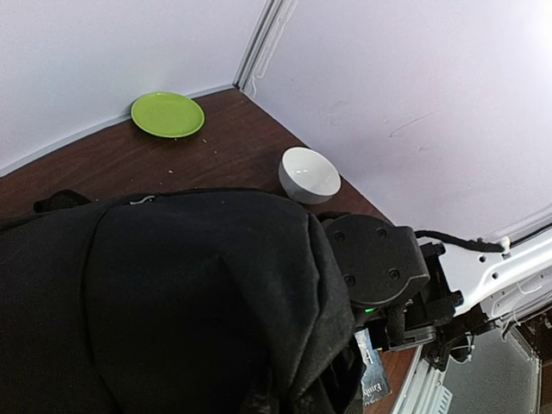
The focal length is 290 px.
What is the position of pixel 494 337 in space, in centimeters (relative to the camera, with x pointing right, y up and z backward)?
(54.8, -31.6, -57.1)

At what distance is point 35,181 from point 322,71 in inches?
24.96

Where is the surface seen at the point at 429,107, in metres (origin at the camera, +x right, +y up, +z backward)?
(0.312, 0.231, -0.537)

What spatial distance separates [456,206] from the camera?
60.5 cm

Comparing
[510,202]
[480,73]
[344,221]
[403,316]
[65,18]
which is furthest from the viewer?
[510,202]

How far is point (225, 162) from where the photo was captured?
0.54 m

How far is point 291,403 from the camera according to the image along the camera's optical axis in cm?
6.5

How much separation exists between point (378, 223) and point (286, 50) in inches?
25.33

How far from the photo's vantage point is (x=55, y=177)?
36.3cm

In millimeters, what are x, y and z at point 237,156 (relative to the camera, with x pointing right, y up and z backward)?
(-90, 116, -558)

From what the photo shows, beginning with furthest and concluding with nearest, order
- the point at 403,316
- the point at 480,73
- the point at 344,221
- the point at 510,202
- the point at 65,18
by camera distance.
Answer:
the point at 510,202 → the point at 480,73 → the point at 65,18 → the point at 403,316 → the point at 344,221

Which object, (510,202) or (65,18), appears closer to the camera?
(65,18)

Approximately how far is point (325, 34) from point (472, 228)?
578 mm

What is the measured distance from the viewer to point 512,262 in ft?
0.60

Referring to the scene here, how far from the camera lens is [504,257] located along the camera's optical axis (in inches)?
7.41

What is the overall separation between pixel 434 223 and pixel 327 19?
55.3 cm

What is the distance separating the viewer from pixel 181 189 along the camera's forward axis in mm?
454

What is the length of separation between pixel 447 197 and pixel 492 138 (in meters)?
0.18

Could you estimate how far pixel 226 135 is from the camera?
0.58 m

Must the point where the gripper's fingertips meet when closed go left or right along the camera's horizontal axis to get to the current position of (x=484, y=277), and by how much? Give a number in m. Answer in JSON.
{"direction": "right", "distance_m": 0.158}

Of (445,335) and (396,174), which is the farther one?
(396,174)

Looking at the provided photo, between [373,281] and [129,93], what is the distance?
565 mm

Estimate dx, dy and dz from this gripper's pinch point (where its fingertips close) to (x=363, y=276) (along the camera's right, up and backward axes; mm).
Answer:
(40, 22, -50)

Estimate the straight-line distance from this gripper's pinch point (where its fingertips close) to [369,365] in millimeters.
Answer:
362

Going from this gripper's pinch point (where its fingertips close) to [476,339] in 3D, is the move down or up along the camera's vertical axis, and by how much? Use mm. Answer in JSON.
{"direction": "down", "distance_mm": 239}

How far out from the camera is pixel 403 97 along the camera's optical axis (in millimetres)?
559

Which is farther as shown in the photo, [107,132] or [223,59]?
[223,59]
